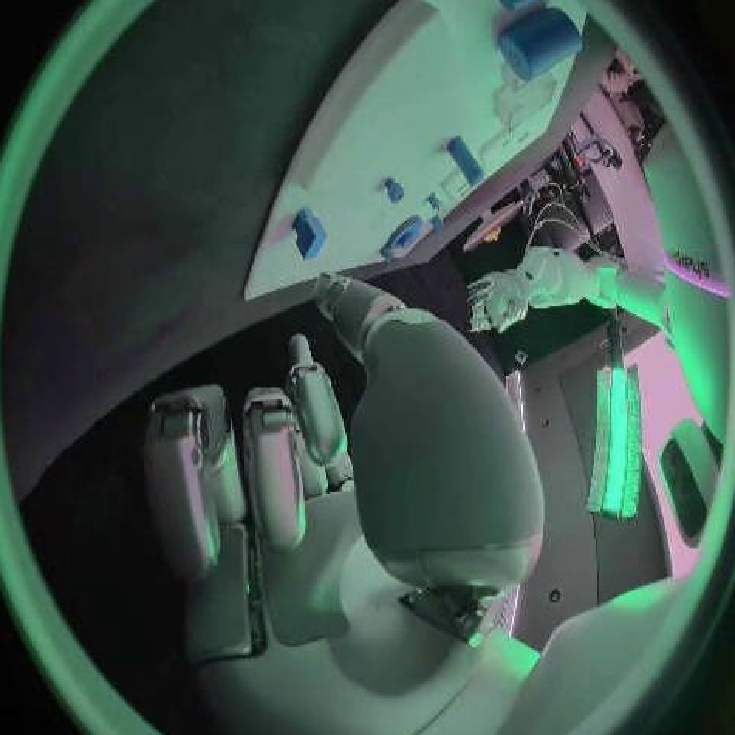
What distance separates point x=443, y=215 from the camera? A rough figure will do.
Roughly 37 cm from the viewpoint.
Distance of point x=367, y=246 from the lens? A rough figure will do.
I'd estimate 28 cm.
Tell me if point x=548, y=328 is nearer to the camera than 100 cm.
no
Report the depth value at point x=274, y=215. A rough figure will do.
It's about 12 cm away.
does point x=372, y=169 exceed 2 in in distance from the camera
yes
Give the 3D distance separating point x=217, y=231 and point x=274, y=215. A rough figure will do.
The distance is about 4 cm.
